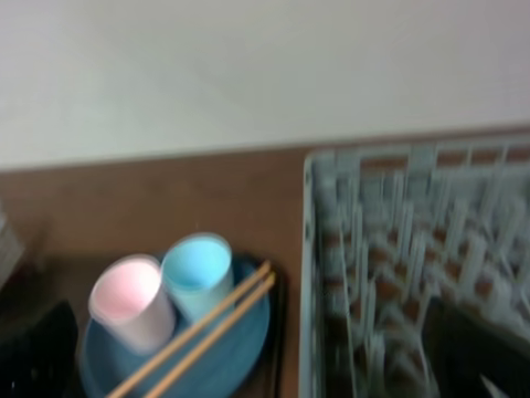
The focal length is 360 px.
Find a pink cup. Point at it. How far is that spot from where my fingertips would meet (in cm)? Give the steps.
Where the fingertips would meet: pixel (241, 329), depth ≈ 9.5 cm
Pink cup: pixel (138, 289), depth ≈ 41.0 cm
Forward = object depth − fingertip depth = 41.0 − 9.5 = 31.5 cm
Right of the fingertips ≈ -11.8 cm
Down from the fingertips ≈ 7.0 cm
Straight-line distance = √(forward² + right² + down²) = √(31.5² + (-11.8)² + 7.0²) = 34.4 cm
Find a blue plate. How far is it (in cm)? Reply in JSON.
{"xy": [214, 377], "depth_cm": 36.4}
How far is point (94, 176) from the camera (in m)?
0.753
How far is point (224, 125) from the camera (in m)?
0.695
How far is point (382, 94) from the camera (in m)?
0.608
